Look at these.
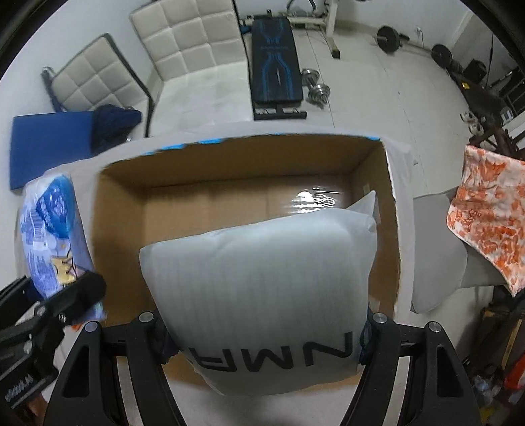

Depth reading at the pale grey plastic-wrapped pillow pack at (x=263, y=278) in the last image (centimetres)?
approximately 6.7 centimeters
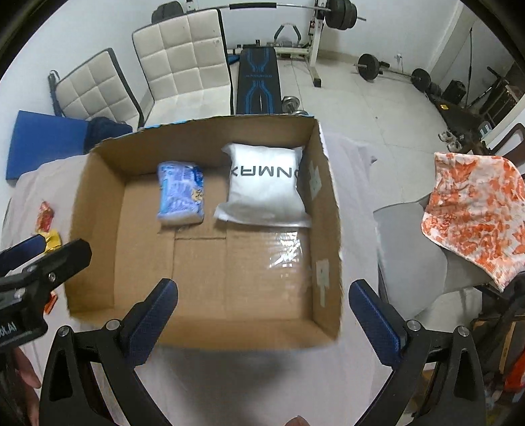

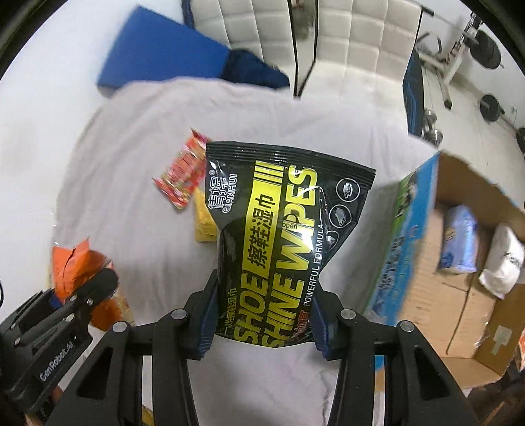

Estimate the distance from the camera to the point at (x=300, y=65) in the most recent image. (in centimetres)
approximately 71.3 centimeters
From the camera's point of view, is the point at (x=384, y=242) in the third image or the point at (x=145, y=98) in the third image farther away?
the point at (x=145, y=98) in the third image
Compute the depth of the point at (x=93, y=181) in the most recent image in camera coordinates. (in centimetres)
approximately 34.9 centimeters
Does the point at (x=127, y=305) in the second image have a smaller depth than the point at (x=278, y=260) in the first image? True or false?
false
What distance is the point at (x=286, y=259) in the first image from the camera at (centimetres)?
approximately 6.6 centimeters
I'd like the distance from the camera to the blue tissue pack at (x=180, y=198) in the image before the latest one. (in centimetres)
approximately 27.4 centimeters
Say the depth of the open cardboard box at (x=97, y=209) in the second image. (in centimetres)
approximately 24.7 centimeters
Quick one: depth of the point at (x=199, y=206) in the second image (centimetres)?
approximately 29.3 centimeters
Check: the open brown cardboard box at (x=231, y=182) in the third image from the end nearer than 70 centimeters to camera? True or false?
true
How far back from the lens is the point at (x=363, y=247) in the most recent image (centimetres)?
approximately 24.9 centimeters
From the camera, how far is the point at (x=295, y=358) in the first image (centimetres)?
approximately 7.0 centimeters
